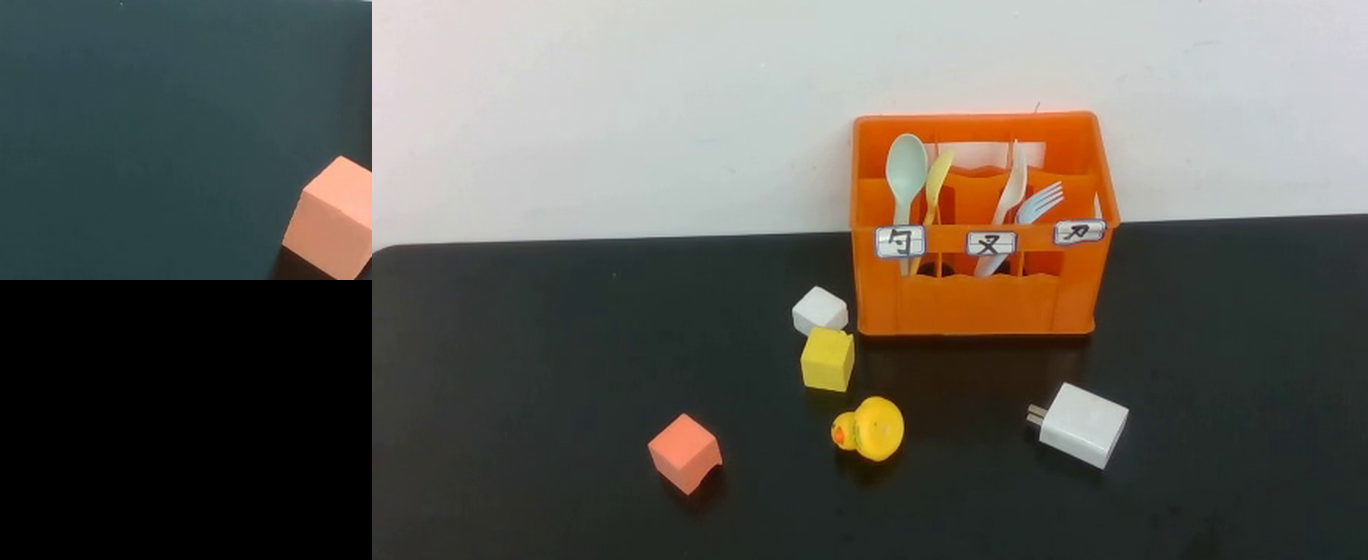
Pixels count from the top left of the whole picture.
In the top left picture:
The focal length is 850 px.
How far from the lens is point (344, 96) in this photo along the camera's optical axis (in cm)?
55.3

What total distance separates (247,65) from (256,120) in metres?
0.059

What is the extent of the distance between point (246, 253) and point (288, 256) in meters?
0.021

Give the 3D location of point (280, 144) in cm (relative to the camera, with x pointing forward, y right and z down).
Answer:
(49.5, 5.3, 0.3)

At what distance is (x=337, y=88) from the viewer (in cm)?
55.7

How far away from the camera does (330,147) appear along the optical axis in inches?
19.81

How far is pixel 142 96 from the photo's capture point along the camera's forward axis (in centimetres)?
50.3

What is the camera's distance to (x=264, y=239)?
1.401 feet

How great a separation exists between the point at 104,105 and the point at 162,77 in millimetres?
52

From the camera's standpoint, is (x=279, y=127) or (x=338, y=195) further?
(x=279, y=127)

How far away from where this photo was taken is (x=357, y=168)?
0.421 metres

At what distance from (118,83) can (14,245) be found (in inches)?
6.06

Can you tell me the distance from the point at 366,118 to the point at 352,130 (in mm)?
19

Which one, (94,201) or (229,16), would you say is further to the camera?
(229,16)

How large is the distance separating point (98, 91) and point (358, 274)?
17.9 cm

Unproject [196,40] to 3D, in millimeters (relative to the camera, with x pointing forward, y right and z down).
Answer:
(568, 7, -65)

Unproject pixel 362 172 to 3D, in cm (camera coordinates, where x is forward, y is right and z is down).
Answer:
(42.0, 8.4, 1.6)

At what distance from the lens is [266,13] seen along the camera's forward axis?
62.1 cm

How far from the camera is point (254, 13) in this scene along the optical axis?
617 millimetres

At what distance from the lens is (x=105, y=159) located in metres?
0.448
